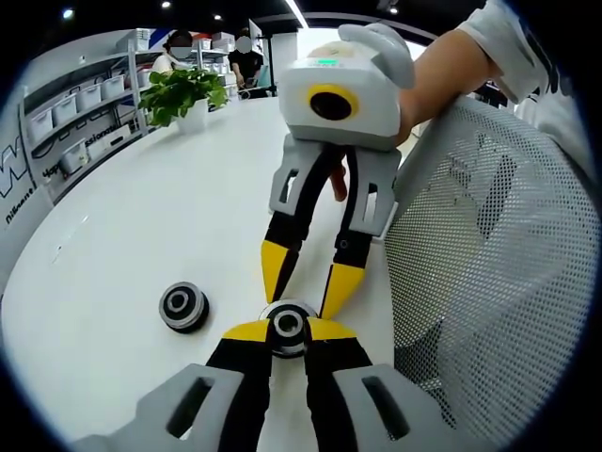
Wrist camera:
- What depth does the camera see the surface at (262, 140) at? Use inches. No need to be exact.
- About 18 in.
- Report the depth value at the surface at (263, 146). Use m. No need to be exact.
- I'd estimate 0.42 m.
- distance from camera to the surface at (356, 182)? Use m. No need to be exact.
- Somewhere near 0.13 m.
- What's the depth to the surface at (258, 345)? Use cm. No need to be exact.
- 8 cm from the camera.
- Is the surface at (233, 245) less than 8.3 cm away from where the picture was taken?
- no
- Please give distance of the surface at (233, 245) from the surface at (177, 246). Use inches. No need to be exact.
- Roughly 3 in in a straight line.
